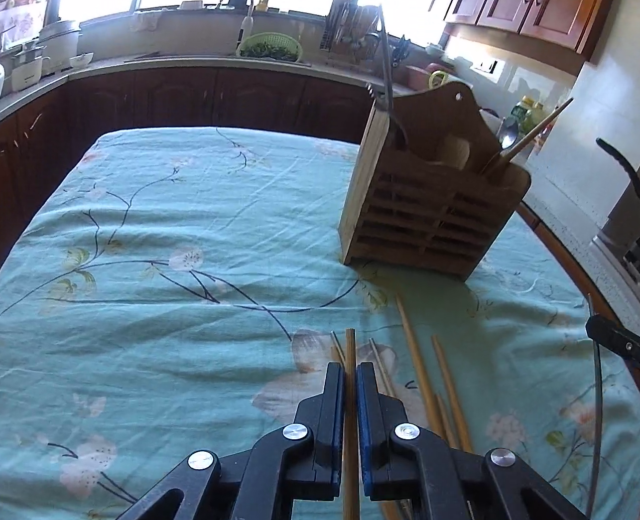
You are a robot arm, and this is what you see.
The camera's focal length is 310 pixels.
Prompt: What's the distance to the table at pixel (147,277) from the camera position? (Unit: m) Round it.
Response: ~0.24 m

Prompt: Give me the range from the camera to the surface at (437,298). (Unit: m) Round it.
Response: ~0.29 m

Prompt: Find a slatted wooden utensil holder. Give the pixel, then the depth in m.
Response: (426,212), 0.27 m

